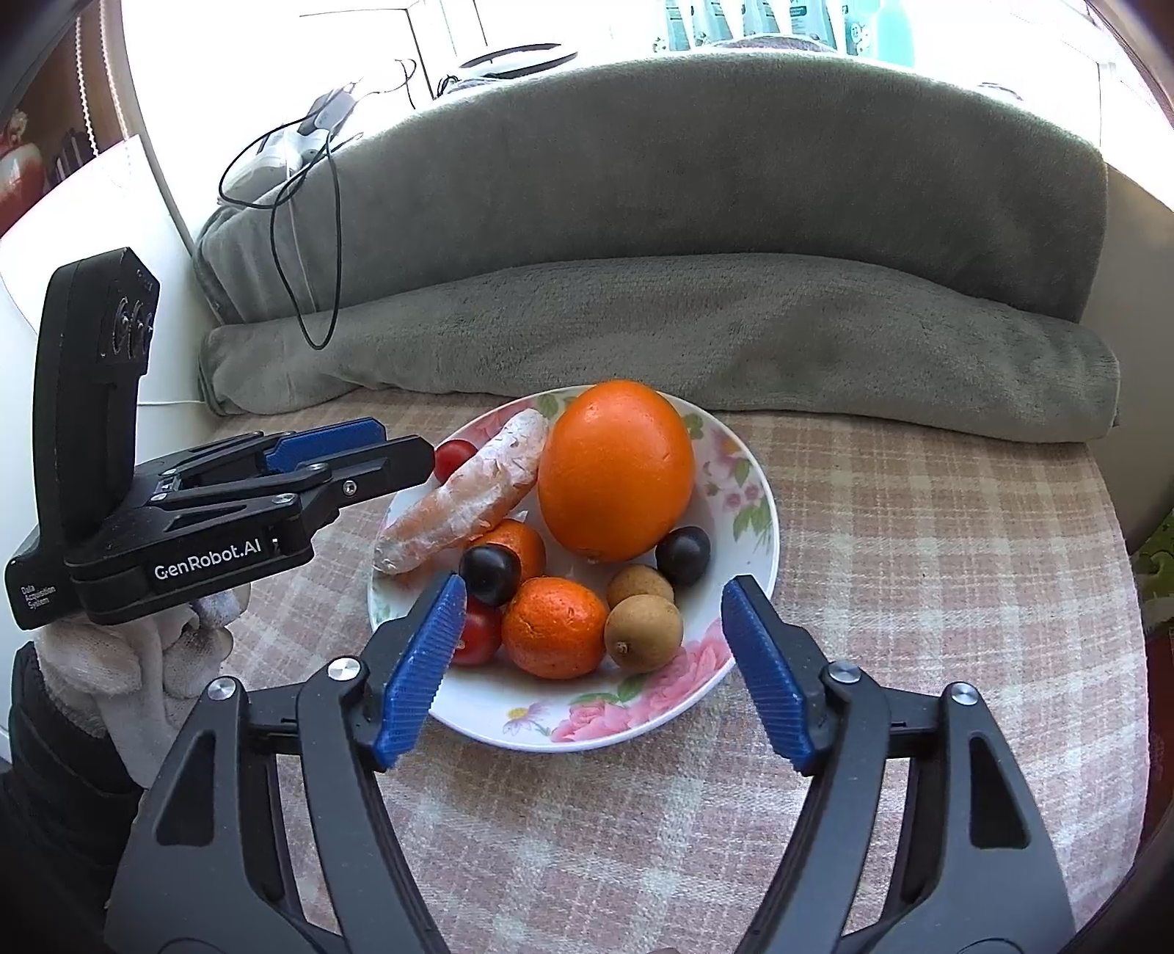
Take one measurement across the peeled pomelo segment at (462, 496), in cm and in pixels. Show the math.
Actual size ~ 2.6 cm
Opposite edges: (448, 476), (487, 529)
Size in pixels = sqrt((487 - 448)**2 + (529 - 476)**2) = 66 px
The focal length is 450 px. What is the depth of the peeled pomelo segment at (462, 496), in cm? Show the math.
Depth = focal length * actual size / size in pixels = 450 * 2.6 / 66 = 17.7 cm
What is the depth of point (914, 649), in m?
0.142
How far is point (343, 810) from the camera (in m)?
0.040
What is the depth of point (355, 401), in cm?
35.2
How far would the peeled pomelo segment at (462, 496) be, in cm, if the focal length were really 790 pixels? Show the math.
Depth = focal length * actual size / size in pixels = 790 * 2.6 / 66 = 31.1 cm
